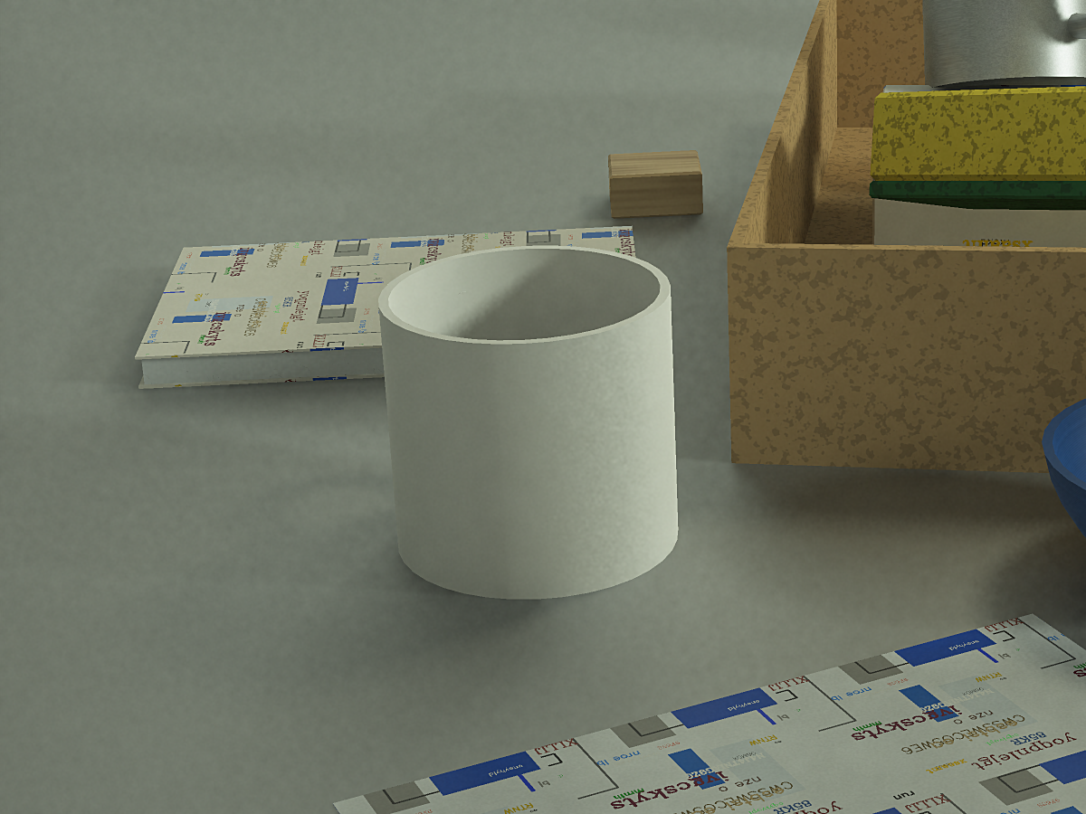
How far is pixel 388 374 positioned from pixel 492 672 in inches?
3.90

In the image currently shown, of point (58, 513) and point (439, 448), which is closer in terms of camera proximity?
point (439, 448)

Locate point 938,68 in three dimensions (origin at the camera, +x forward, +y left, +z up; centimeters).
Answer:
(93.8, -15.8, 13.5)

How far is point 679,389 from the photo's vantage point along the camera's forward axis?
83.7 cm

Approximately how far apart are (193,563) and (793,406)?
0.20m

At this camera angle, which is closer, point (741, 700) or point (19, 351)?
point (741, 700)

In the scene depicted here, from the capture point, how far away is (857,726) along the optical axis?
61.2 cm

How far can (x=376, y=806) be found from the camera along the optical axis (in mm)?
588

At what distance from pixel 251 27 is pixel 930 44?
57.6cm

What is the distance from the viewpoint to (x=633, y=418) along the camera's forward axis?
2.236 feet

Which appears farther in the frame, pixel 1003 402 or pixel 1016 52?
pixel 1016 52

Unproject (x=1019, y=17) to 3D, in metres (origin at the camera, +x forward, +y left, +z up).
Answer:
(0.917, -0.186, 0.152)

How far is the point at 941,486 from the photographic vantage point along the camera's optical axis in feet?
2.46

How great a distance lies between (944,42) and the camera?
0.93 m

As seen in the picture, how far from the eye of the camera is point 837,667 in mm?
642

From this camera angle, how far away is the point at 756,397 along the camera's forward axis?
76.4 cm

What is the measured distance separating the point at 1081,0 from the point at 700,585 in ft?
1.17
